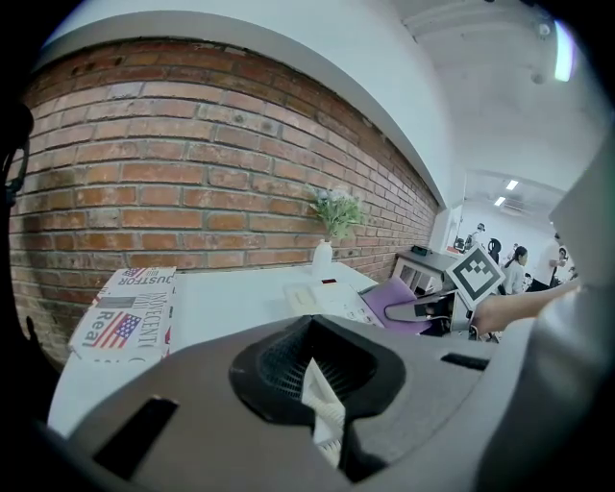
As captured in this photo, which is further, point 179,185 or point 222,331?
point 179,185

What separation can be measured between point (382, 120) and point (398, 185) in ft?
1.60

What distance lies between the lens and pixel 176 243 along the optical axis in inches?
12.35

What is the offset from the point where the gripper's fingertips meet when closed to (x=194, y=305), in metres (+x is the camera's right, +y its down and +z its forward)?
(-0.253, 0.076, 0.140)

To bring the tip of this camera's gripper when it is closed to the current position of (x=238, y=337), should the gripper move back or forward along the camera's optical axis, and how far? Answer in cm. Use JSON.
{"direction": "back", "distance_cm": 3.6}

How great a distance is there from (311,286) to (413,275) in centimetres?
216.9

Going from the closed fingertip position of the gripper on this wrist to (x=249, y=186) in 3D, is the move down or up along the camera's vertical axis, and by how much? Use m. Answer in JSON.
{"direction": "up", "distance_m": 0.221}

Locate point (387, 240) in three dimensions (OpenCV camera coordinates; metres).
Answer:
(0.556, -0.029, 0.955)

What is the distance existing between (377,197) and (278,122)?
618 millimetres

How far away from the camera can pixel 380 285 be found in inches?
10.24

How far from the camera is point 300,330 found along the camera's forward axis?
3.48 inches

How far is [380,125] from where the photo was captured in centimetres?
52.3

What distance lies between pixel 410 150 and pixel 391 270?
943 millimetres

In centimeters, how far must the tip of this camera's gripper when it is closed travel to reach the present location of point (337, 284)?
21.7

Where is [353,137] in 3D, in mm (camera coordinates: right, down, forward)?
(192, -468, 536)

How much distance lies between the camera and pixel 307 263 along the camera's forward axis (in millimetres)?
592

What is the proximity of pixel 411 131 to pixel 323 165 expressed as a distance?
22.86 inches

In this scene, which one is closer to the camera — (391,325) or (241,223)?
(391,325)

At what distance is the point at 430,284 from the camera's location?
6.798ft

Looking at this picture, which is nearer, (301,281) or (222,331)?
(222,331)

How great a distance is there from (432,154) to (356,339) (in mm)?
1400

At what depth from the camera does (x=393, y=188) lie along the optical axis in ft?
2.71

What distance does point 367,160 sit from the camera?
2.052 feet

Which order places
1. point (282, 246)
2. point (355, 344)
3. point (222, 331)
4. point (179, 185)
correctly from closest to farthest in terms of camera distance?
point (355, 344) → point (222, 331) → point (179, 185) → point (282, 246)

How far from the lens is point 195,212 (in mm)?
325

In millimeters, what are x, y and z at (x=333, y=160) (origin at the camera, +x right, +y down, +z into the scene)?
(97, -330, 520)

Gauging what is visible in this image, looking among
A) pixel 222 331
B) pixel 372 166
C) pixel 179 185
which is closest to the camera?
pixel 222 331
